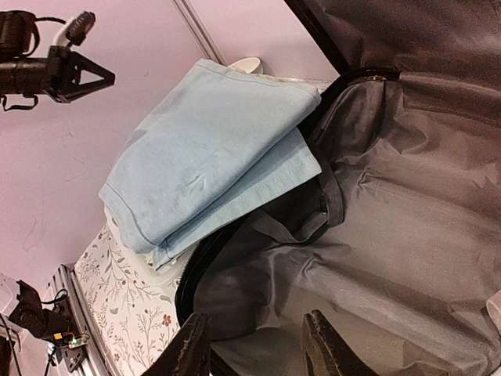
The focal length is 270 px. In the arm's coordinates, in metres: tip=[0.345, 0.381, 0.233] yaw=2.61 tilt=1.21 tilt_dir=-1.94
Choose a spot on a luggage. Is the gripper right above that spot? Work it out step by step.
Luggage: at (385, 244)
Where the gripper would land: (336, 355)
Gap right in the image ~ 0.079 m
Gap up in the image ~ 0.116 m
Image right, in the arm's axes = (cos(yaw), sin(yaw)) = (cos(2.61), sin(2.61)) = (-0.862, 0.507)
Image up, in the arm's axes = (-sin(yaw), cos(yaw)) = (-0.507, -0.862)
Move = gap right * image right + gap up * image up = 0.079 * (-0.862, 0.507) + 0.116 * (-0.507, -0.862) = (-0.127, -0.060) m
Goal = tip + move = (0.345, 0.381) + (-0.127, -0.060) = (0.218, 0.321) m
Distance to move = sqrt((-0.127)**2 + (-0.060)**2) = 0.140 m
Lined up (within 0.02 m)? 0.140 >= 0.02, so no
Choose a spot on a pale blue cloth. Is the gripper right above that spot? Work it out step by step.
Pale blue cloth: at (189, 154)
Where the gripper would land: (336, 355)
Gap right in the image ~ -0.109 m
Gap up in the image ~ 0.215 m
Image right, in the arm's axes = (cos(yaw), sin(yaw)) = (cos(2.61), sin(2.61)) = (-0.862, 0.507)
Image up, in the arm's axes = (-sin(yaw), cos(yaw)) = (-0.507, -0.862)
Move = gap right * image right + gap up * image up = -0.109 * (-0.862, 0.507) + 0.215 * (-0.507, -0.862) = (-0.015, -0.241) m
Goal = tip + move = (0.345, 0.381) + (-0.015, -0.241) = (0.330, 0.140) m
Distance to move = sqrt((-0.015)**2 + (-0.241)**2) = 0.241 m
Lined up (within 0.02 m)? 0.241 >= 0.02, so no
